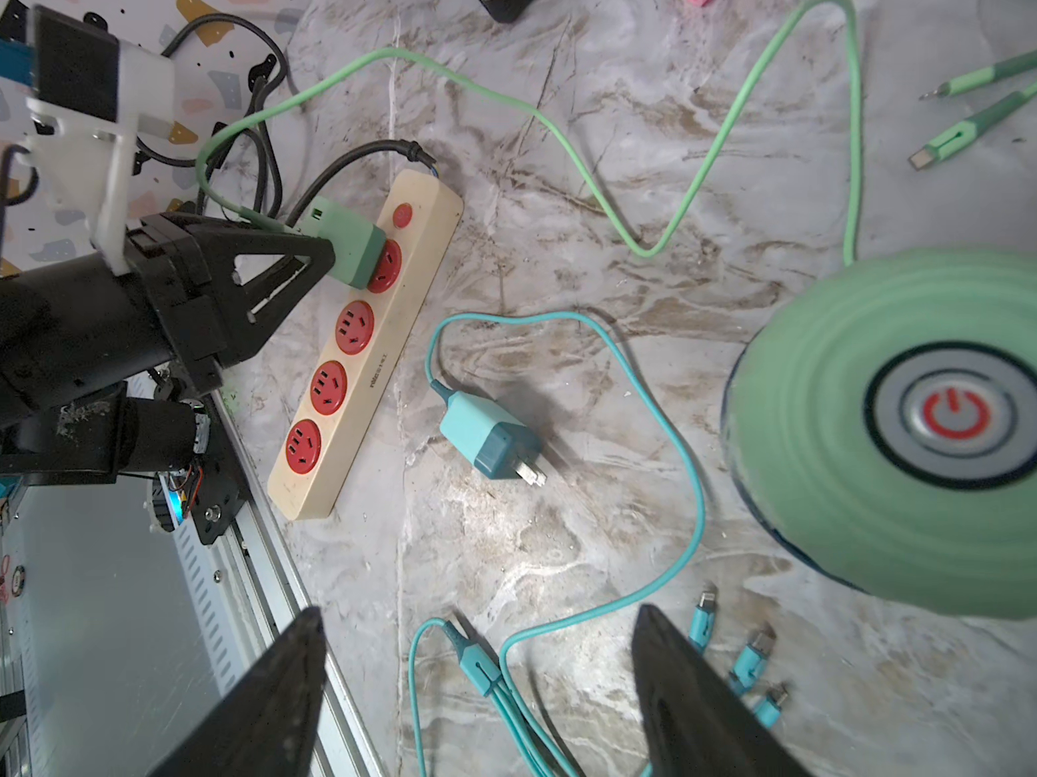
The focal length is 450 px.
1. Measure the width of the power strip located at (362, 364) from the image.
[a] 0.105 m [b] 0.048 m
[b]
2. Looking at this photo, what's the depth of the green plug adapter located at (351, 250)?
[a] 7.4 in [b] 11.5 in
[b]
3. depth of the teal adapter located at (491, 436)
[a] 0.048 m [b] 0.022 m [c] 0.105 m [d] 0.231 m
[d]
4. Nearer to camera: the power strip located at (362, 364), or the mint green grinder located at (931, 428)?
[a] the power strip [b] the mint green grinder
[b]
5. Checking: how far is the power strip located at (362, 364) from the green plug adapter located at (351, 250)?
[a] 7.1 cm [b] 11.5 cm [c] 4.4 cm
[a]
